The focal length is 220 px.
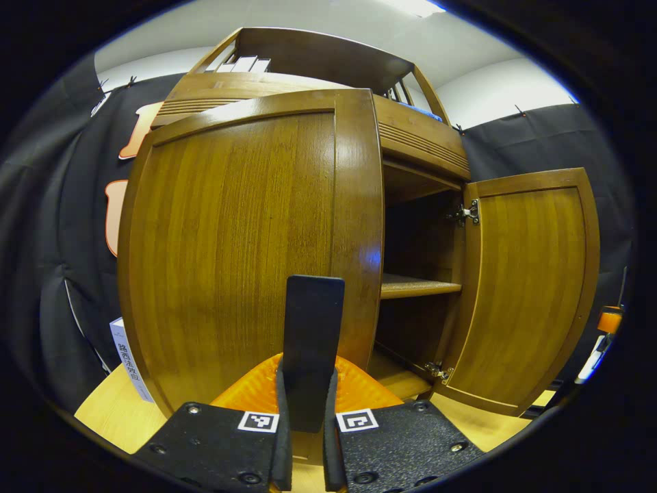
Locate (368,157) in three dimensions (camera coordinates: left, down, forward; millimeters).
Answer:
(-30, -72, 143)

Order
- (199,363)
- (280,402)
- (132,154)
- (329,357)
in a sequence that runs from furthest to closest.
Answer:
1. (132,154)
2. (199,363)
3. (329,357)
4. (280,402)

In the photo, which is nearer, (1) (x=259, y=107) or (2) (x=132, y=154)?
(1) (x=259, y=107)

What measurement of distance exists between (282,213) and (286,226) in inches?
0.45

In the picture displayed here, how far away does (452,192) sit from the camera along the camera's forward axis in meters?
0.384

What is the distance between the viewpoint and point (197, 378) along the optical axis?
15.0cm

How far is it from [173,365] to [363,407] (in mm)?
203

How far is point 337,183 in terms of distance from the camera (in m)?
0.149

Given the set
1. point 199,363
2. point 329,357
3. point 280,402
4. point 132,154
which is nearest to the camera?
point 280,402

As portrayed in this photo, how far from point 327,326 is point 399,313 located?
0.508 metres

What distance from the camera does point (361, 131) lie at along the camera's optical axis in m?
0.146

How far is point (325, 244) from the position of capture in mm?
154

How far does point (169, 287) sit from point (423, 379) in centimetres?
55.6

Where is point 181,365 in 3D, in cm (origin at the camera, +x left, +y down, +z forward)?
(14.3, 13.8, 15.1)

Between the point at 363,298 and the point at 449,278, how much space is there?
13.36 inches

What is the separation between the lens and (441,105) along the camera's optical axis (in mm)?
379

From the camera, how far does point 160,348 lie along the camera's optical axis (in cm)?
15.3

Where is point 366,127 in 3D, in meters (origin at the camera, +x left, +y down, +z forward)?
(-0.032, -0.105, 0.146)

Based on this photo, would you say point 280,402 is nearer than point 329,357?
Yes

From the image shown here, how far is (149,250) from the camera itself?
15.6 cm

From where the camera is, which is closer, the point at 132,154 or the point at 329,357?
the point at 329,357

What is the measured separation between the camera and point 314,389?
9.8cm

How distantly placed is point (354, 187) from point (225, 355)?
186 millimetres
